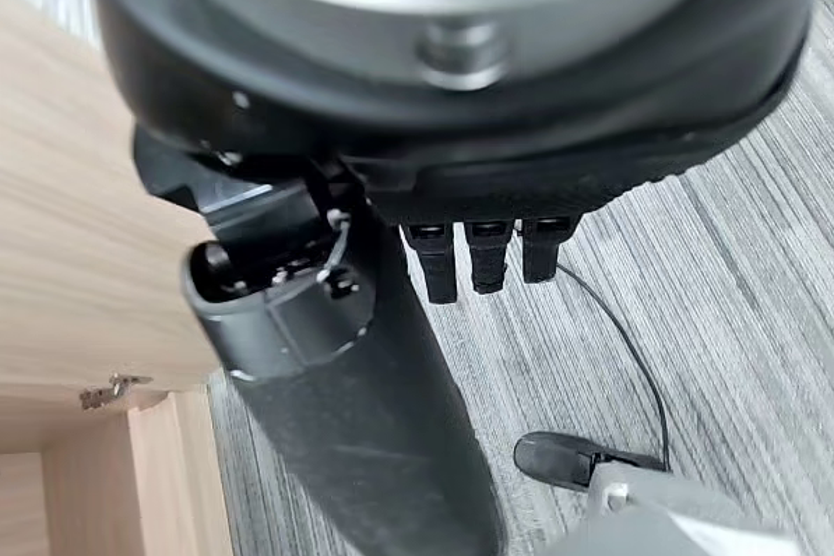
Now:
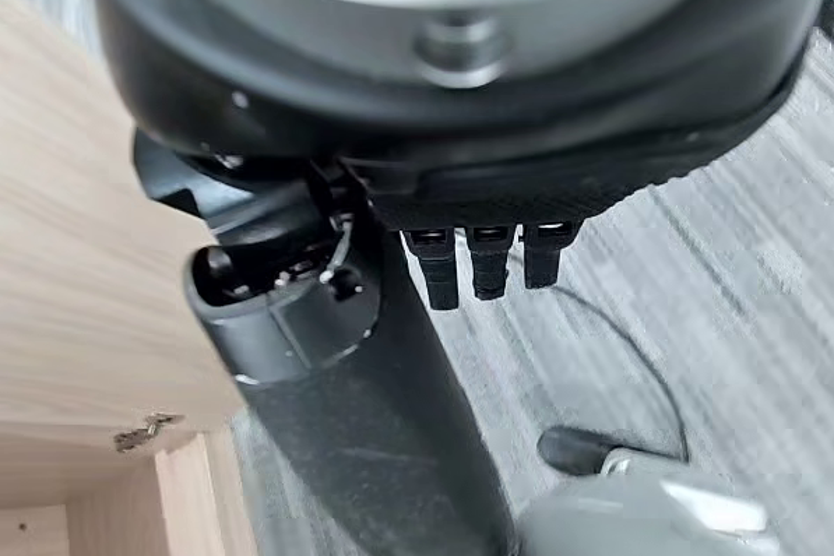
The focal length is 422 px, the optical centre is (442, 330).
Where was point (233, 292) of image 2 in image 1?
on the gripper
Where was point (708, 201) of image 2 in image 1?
[735, 174]
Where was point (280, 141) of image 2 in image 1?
on the gripper
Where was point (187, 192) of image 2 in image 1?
on the gripper
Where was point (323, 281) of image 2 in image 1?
moved
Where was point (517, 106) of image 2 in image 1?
on the gripper
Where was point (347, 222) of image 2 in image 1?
on the gripper
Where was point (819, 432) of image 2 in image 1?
[822, 446]
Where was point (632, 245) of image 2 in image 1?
[642, 221]
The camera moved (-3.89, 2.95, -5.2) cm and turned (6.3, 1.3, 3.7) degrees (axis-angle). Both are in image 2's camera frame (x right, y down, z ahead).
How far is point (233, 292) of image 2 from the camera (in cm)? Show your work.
Match in image 1: it moves with the camera, so can't triangulate
Depth by eye: about 6.5 cm
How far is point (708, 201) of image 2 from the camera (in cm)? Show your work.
Match in image 1: (735, 174)
Lens distortion: small
With the camera's turn undone = (735, 174) rotated by (-6.3, -1.3, -3.7) degrees = (702, 210)
Parallax in y = 210 - 201 = 9 px, too small to triangulate
Depth by eye: about 60.4 cm
